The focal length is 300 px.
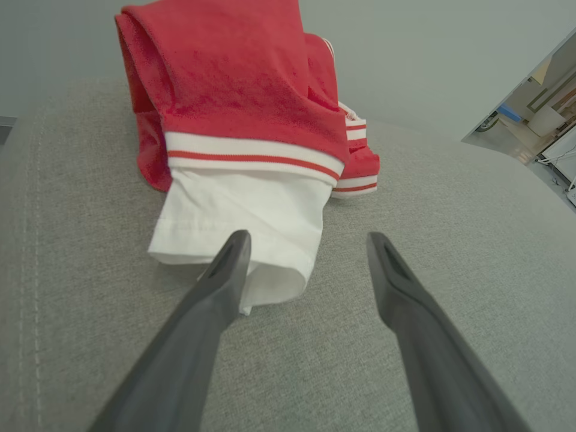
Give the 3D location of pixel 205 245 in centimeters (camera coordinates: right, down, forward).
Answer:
(-3.6, 1.3, 12.8)

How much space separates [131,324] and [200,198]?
0.226 feet

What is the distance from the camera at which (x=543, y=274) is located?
0.33 m

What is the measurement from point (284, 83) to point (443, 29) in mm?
714

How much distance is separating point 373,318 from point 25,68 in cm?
60.1

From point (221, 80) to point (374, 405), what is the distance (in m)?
0.18

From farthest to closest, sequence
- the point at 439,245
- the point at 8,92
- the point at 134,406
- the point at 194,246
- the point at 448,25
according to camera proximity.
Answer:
the point at 448,25 > the point at 8,92 > the point at 439,245 > the point at 194,246 > the point at 134,406

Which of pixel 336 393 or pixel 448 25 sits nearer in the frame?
pixel 336 393

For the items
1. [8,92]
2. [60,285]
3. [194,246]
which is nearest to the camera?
[194,246]

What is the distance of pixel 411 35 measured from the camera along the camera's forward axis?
2.093 ft

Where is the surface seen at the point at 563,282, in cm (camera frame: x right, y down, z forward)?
(34.2, 8.3, 34.4)

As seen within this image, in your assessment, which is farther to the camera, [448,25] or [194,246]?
[448,25]

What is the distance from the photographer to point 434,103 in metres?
0.85

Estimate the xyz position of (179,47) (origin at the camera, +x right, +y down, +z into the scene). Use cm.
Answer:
(-5.2, -8.0, 13.9)

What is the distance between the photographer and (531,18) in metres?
0.70

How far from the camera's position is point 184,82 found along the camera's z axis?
142 millimetres

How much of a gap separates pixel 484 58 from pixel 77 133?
3.165ft

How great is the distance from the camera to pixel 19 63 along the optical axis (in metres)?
0.43

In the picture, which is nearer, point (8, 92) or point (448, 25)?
point (8, 92)

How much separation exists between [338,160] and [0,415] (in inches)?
8.00

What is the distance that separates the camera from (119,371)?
12.9cm

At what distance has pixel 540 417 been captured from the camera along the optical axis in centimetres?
19.2

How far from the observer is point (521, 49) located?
78.8 centimetres
